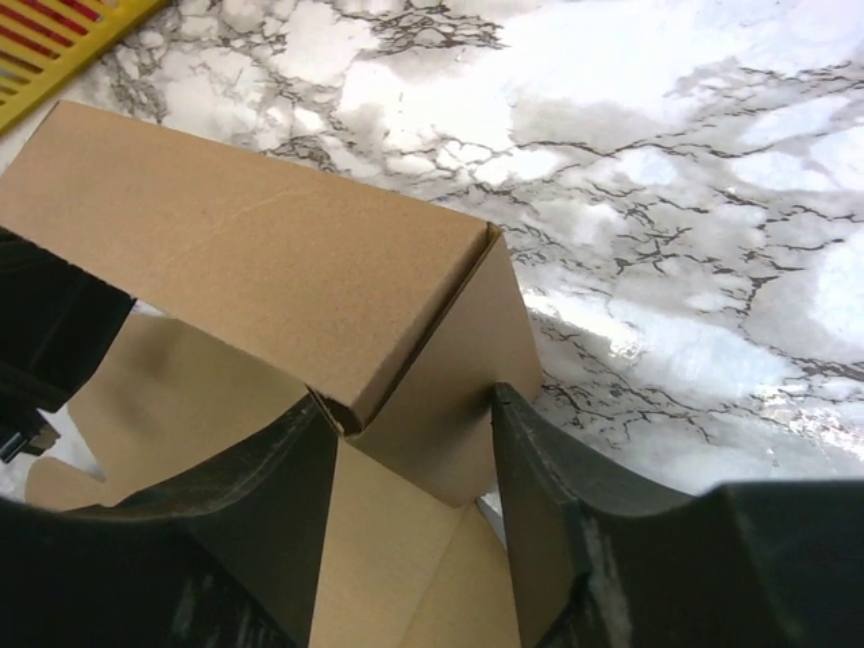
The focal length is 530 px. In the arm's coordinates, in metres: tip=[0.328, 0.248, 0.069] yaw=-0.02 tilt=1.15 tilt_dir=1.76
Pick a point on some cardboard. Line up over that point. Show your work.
Cardboard: at (370, 293)
Going straight down, the gripper lands at: (414, 396)
Offset right in the image ≈ 0.012 m (measured in the arm's xy plane; from this camera angle, the point appears left of the landing spot)
Offset up in the image ≈ 0.017 m
Image right, in the arm's axes = (cos(yaw), sin(yaw)) = (cos(-0.02), sin(-0.02)) = (1.000, -0.020)
Image up, in the arm's axes = (-sin(yaw), cos(yaw)) = (0.020, 1.000)
Move = offset right * image right + offset up * image up = 0.012 * (1.000, -0.020) + 0.017 * (0.020, 1.000) = (0.012, 0.017) m
Goal = tip + move = (0.328, 0.248) + (0.012, 0.017) = (0.340, 0.265) m
Length of the move = sqrt(0.012^2 + 0.017^2) = 0.021 m
Lined up before moving (within 0.02 m)? 0.021 >= 0.02, so no
